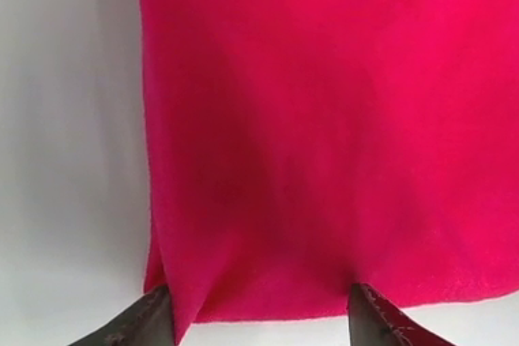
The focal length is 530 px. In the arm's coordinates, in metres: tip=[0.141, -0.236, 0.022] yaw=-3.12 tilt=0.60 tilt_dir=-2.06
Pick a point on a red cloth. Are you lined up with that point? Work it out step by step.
Red cloth: at (402, 96)
Where the gripper would land if it went straight down: (254, 289)
Error right in the picture: about 0.039 m
Error up in the picture: about 0.054 m
Picture right, in the arm's axes = (cos(yaw), sin(yaw)) = (cos(-3.12), sin(-3.12)) = (-1.000, -0.022)
Picture up, in the arm's axes = (-sin(yaw), cos(yaw)) = (0.022, -1.000)
Move = error right * picture right + error up * picture up = 0.039 * (-1.000, -0.022) + 0.054 * (0.022, -1.000) = (-0.038, -0.055) m
New position = tip + move = (0.141, -0.236) + (-0.038, -0.055) = (0.103, -0.291) m
Length of the move = sqrt((-0.038)^2 + (-0.055)^2) = 0.067 m
Lined up (within 0.02 m)? 0.067 >= 0.02, so no
